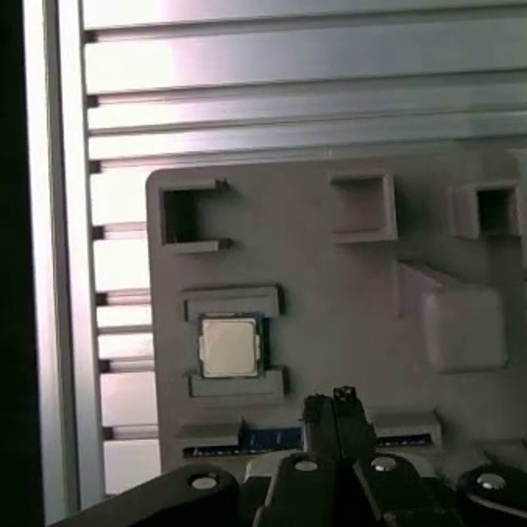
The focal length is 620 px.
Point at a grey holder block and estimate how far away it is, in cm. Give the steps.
Pixel: (463, 328)
Edges: (420, 317), (502, 311)
Span in the image = √((502 - 420)² + (317 - 311)²) = 82 px
Physical span ≈ 2.9 cm
Distance from the camera = focal length · physical span / span in the image = 620 · 2.9 / 82 = 21.9 cm
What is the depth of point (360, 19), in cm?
37.5
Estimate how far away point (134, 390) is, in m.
0.37
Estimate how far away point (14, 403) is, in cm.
120.2
